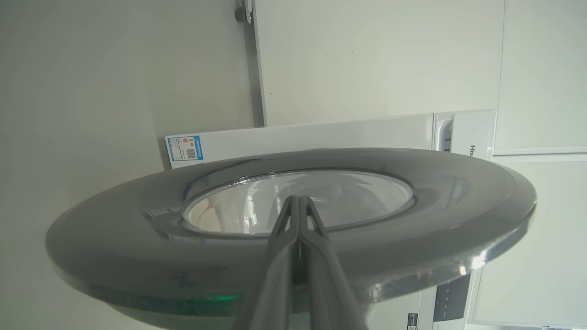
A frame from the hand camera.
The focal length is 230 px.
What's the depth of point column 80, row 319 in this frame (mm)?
Roughly 377 millimeters.
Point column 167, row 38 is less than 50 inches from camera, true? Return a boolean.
true
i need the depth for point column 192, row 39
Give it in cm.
I'd estimate 75.2 centimeters.
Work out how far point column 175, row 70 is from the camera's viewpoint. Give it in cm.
That's 66.7 centimeters.
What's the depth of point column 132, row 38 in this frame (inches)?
21.3 inches or so.
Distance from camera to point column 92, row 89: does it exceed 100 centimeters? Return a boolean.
false
